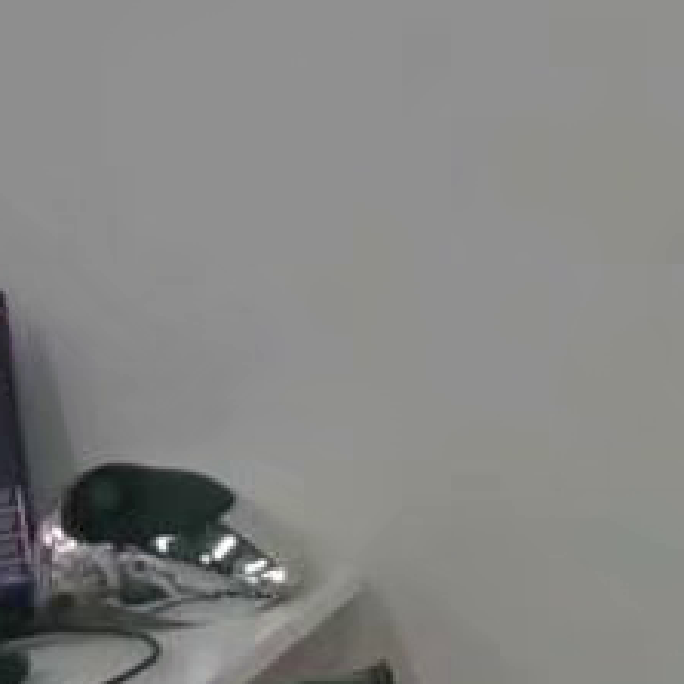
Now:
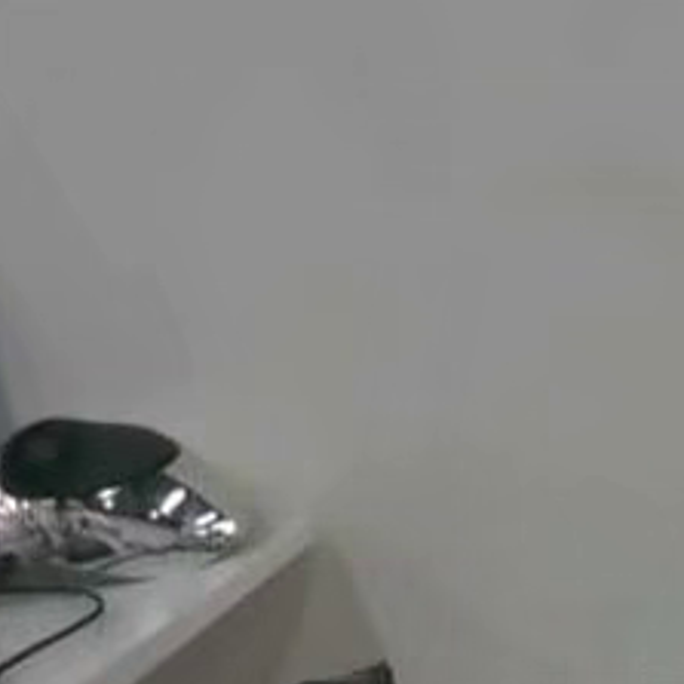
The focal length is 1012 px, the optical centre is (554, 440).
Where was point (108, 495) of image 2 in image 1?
[165, 541]
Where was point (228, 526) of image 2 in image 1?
[278, 574]
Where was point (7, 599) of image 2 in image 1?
[64, 638]
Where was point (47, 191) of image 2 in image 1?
[119, 245]
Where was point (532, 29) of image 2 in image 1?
[589, 105]
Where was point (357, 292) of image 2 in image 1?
[411, 351]
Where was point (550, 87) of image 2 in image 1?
[605, 161]
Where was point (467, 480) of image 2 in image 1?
[512, 536]
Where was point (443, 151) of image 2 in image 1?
[499, 219]
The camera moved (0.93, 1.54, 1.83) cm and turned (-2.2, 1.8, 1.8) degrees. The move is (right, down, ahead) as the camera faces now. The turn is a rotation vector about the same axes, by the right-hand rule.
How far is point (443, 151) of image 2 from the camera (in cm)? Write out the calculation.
Match in image 1: (499, 219)
Lens distortion: small
Without the rotation = (499, 219) rotated by (2.2, -1.8, -1.8) degrees = (459, 180)
Disparity in y = 180 - 151 = 29 px
Pixels from centre = 180 - 440 = -260 px
Depth = (focal length · move down - pixels from centre · move ahead) / disparity = (1012 · 1.54 - (-260) · 1.83) / 29 = (1558.48 - (-475.8)) / 29 = 2034.28 / 29 = 70.1 cm
